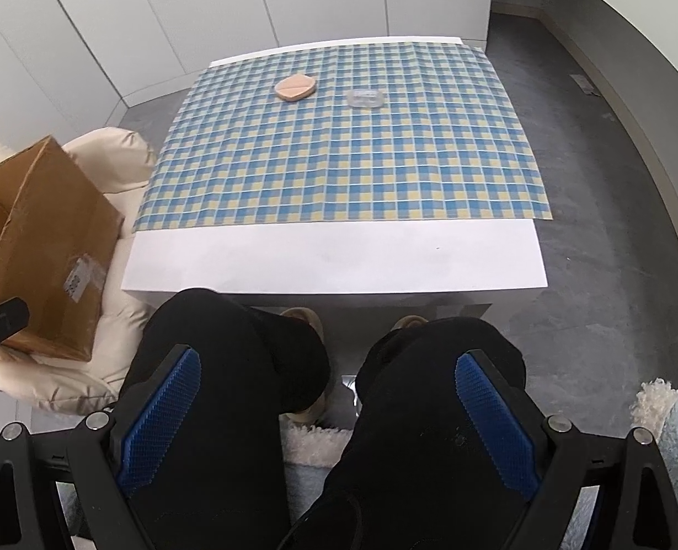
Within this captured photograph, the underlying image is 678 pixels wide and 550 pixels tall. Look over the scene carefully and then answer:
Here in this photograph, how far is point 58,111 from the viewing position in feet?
3.110

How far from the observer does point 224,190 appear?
1.468 feet

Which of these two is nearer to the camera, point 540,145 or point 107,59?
point 540,145

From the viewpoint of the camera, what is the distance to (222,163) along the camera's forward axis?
471 millimetres

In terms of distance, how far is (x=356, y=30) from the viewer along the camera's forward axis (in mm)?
1134

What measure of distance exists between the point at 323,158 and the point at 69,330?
0.445 meters

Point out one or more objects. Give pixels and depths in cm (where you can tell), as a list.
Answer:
- small clear plastic case (364, 98)
- white table (336, 262): 38.4 cm

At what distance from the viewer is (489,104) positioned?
0.456m

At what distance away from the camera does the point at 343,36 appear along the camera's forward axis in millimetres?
1165

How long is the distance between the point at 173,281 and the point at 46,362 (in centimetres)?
32.0

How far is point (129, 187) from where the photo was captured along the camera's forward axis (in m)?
0.550

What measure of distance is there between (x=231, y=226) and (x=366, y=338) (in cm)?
49.1

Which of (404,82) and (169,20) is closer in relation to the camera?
(404,82)

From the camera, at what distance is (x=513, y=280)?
0.348 m

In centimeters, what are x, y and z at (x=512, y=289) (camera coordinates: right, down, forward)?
(19.3, 1.8, 34.7)

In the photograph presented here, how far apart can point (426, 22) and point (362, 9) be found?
10.59 inches

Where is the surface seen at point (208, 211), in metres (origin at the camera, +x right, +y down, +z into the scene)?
(-0.177, -0.086, 0.436)

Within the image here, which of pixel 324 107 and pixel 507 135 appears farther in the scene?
pixel 324 107
